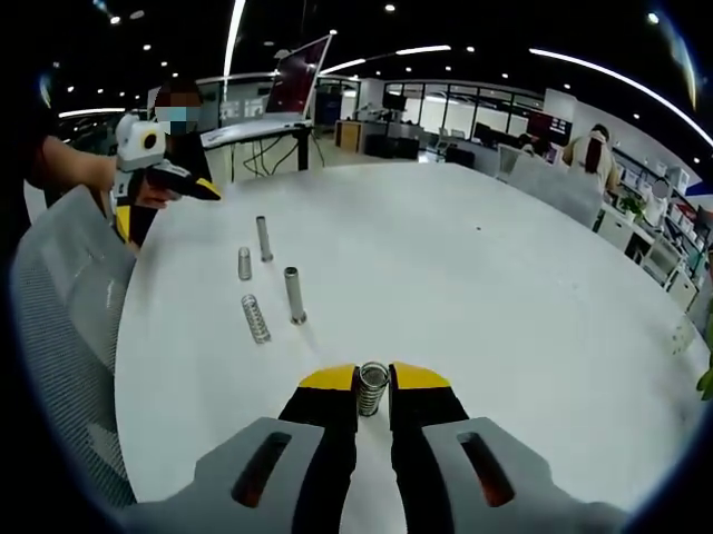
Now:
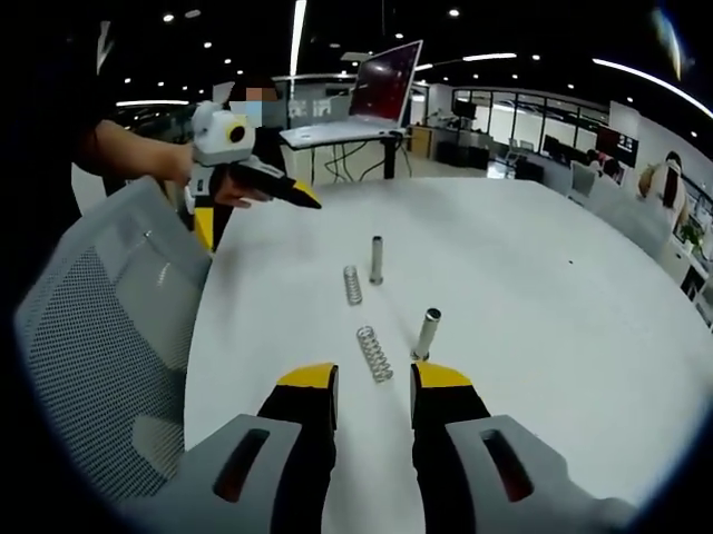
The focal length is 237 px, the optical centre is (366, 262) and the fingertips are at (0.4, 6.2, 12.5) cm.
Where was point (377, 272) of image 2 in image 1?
[266, 251]
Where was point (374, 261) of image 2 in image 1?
[261, 241]
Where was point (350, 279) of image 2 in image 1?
[244, 260]
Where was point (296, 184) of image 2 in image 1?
[199, 180]
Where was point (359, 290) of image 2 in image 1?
[250, 269]
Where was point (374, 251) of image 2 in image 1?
[260, 231]
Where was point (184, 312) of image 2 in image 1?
[114, 308]
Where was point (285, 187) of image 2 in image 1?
[191, 184]
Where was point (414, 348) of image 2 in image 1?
[292, 314]
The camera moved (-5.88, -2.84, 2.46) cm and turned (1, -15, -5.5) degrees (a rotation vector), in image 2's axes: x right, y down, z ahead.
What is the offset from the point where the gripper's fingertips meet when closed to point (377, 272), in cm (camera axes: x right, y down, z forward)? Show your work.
Match in image 1: (266, 251)
Lens distortion: too large to triangulate
Depth by eye ≈ 27.4 cm
Right of the camera = (x − centre x) × depth ÷ focal length = (377 − 366) × 27.4 ÷ 237 = 1.3 cm
Down from the camera = (y − centre y) × depth ÷ focal length = (272 − 262) × 27.4 ÷ 237 = 1.2 cm
Offset = (right, down, depth) − fingertips = (1.3, 1.2, 27.4) − (0.4, 6.2, 12.5) = (0.9, -5.0, 14.9) cm
Between the fingers? no
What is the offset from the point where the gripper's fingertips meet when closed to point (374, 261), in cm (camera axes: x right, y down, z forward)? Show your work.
Match in image 1: (261, 241)
Lens distortion: too large to triangulate
Depth by eye ≈ 26.7 cm
Right of the camera = (x − centre x) × depth ÷ focal length = (374 − 366) × 26.7 ÷ 237 = 0.9 cm
Down from the camera = (y − centre y) × depth ÷ focal length = (261 − 262) × 26.7 ÷ 237 = -0.1 cm
Offset = (right, down, depth) − fingertips = (0.9, -0.1, 26.7) − (0.4, 6.2, 12.5) = (0.5, -6.3, 14.2) cm
Between the fingers? no
